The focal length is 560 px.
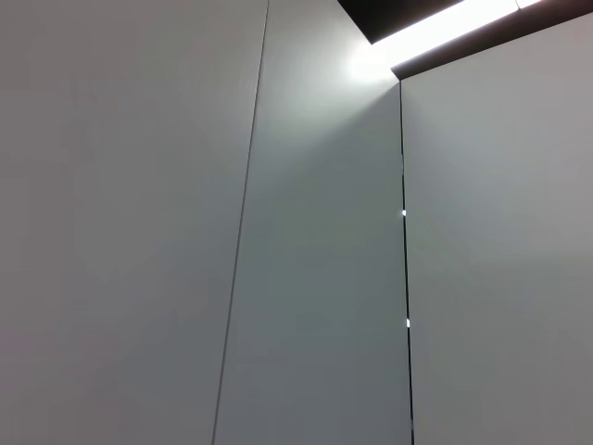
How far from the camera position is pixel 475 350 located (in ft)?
2.689

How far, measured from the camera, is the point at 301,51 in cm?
79.2

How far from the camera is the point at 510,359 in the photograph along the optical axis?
78.1cm

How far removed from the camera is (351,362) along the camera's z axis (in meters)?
0.746

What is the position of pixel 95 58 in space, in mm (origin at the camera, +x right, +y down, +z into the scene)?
(-166, -142, 486)

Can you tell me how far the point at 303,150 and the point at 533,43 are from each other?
0.459m

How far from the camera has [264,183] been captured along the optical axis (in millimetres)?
660

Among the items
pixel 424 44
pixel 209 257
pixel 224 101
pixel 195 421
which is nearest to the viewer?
pixel 195 421

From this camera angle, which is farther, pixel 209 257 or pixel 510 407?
pixel 510 407

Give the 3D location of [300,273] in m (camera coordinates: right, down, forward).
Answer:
(0.012, 0.059, 0.687)

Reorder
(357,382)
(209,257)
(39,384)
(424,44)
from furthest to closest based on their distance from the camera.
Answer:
1. (424,44)
2. (357,382)
3. (209,257)
4. (39,384)

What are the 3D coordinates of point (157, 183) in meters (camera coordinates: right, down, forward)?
(-0.122, -0.038, 0.517)

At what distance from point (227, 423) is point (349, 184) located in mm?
423

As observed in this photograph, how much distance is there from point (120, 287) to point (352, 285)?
1.312ft

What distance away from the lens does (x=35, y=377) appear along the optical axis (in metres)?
0.390

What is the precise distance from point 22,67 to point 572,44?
0.794 m

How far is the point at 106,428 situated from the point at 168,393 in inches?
2.58

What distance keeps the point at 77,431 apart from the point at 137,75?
30.8 cm

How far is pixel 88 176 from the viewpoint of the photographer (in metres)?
0.457

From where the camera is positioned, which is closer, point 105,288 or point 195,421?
point 105,288

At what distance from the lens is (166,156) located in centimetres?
53.3

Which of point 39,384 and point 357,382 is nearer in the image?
point 39,384

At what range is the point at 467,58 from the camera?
3.278 feet
